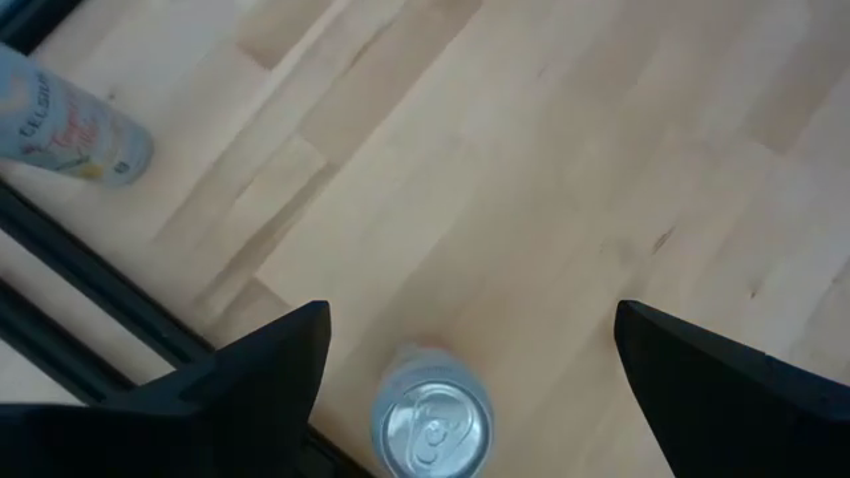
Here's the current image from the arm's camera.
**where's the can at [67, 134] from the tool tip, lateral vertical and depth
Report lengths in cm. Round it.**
left: 23 centimeters, up: 3 centimeters, forward: 16 centimeters

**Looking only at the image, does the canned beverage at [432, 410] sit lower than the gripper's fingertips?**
yes

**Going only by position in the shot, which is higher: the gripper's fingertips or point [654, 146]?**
point [654, 146]

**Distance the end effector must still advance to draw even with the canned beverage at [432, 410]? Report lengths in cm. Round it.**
7 centimeters

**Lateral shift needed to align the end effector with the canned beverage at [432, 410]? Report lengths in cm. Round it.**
left: 1 centimeter

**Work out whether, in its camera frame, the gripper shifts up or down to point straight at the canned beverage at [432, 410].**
down

